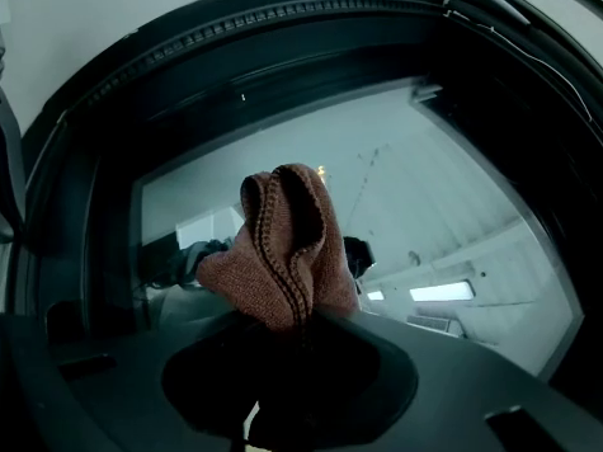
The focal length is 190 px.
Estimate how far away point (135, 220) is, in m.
0.293
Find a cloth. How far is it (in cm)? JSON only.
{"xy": [283, 267], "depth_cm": 9.4}
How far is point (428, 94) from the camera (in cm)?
41.6
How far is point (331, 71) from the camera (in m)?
0.309
